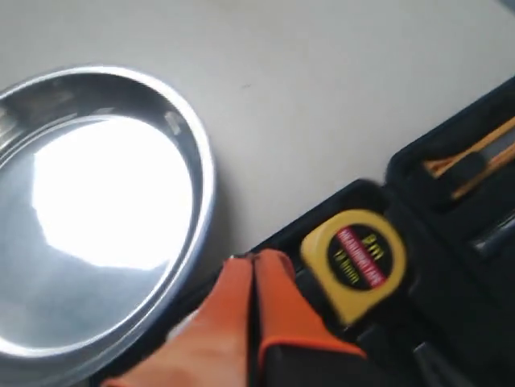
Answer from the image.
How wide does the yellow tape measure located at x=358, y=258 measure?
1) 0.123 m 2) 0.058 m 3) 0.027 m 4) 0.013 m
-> 2
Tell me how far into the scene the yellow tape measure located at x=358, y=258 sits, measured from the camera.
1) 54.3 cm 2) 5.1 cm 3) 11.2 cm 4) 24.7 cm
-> 4
